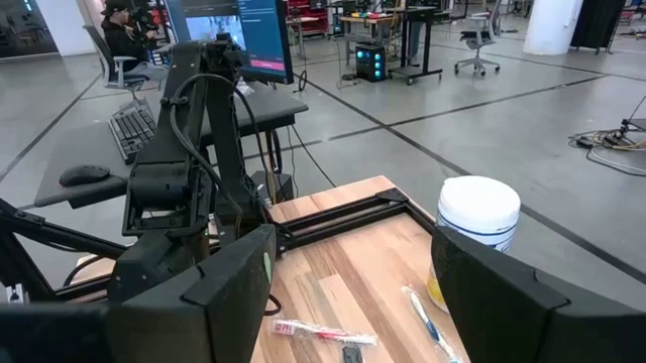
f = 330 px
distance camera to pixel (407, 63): 4.96 metres
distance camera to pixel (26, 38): 5.14 metres
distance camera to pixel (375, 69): 4.68 metres
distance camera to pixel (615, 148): 2.78 metres
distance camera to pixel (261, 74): 0.90 metres
